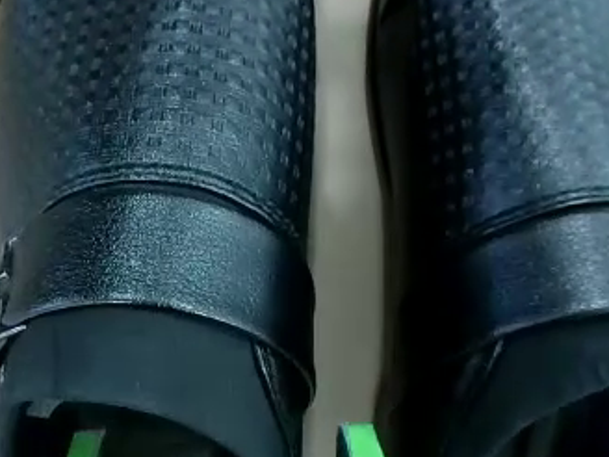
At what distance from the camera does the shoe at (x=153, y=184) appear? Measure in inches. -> 4.8 in
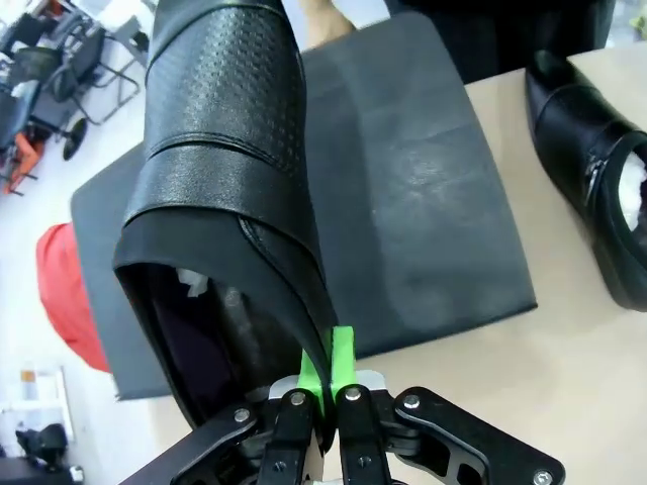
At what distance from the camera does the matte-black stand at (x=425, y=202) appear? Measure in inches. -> 10.0 in
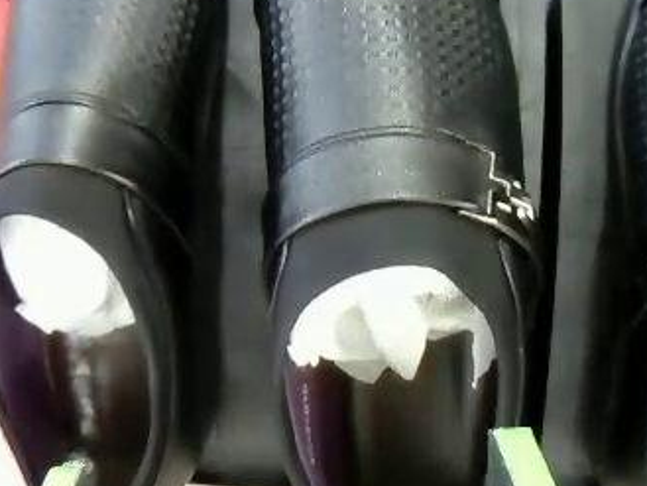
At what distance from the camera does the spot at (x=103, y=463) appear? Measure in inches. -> 10.2 in
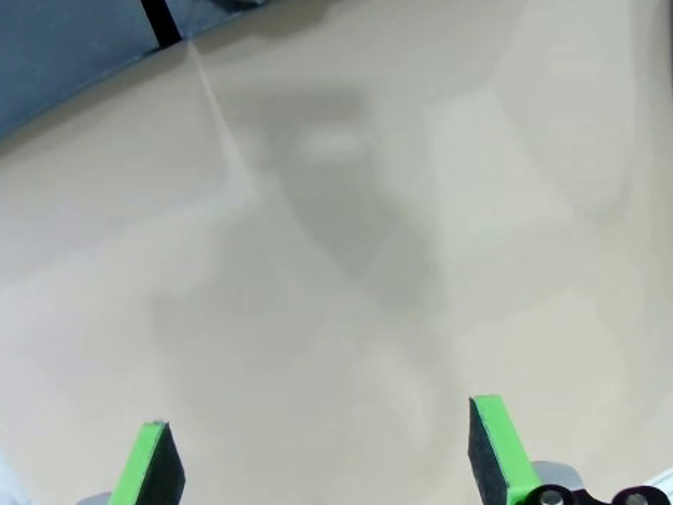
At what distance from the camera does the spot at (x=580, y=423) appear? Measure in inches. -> 12.3 in
